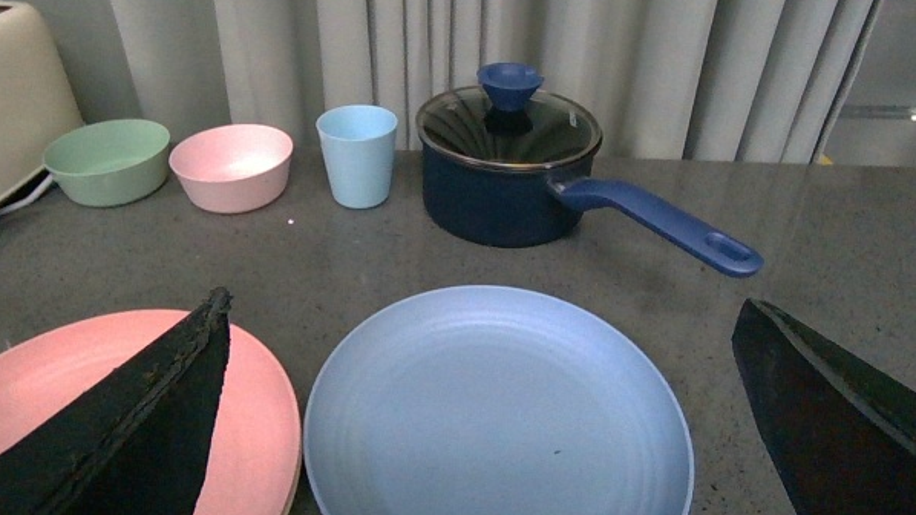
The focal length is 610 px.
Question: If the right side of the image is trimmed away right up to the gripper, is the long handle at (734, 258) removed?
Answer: Yes

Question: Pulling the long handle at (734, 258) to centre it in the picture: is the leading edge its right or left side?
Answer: Left

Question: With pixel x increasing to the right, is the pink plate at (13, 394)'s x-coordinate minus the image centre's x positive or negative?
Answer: Negative

